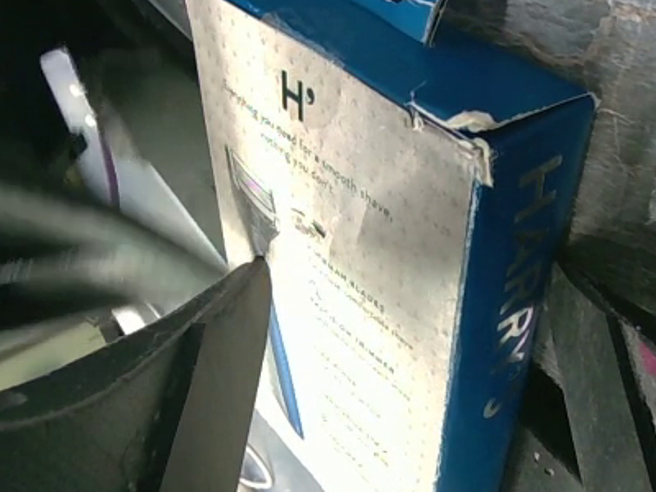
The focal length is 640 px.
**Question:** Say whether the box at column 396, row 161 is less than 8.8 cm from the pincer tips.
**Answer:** Yes

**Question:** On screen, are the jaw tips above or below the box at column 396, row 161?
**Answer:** Below

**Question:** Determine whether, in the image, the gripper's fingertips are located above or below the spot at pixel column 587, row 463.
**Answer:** Above

